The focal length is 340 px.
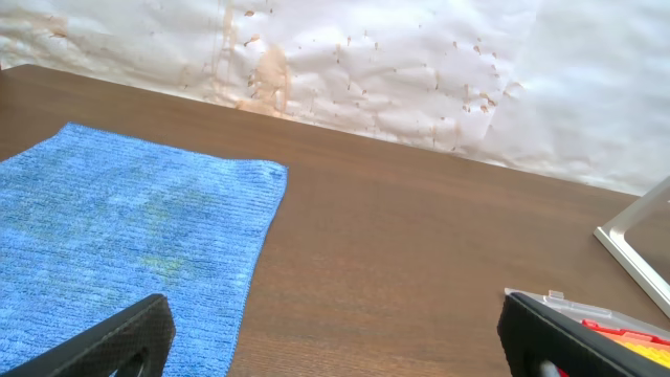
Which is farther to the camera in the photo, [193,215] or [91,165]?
[91,165]

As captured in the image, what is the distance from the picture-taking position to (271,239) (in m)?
0.348

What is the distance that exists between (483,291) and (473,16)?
41.0cm

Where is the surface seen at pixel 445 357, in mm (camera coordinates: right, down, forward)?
(97, 138, 276)

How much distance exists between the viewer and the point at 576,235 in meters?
0.475

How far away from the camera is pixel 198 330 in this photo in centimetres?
25.2

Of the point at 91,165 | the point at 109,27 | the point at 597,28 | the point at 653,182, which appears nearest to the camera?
the point at 91,165

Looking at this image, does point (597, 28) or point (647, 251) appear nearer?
point (647, 251)

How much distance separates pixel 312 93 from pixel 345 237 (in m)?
0.306

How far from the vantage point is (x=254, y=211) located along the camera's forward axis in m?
0.375

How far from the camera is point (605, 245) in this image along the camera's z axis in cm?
46.3

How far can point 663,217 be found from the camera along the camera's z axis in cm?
58.1

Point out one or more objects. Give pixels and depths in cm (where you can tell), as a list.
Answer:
- cloth [105,230]: 31.0 cm
- tip box [618,333]

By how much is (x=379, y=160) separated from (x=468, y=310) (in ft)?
0.911

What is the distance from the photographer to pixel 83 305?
0.819 feet

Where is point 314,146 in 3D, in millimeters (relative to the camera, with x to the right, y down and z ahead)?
(-21, -69, 539)

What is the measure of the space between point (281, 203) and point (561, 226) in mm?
404

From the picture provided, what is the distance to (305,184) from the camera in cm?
44.2
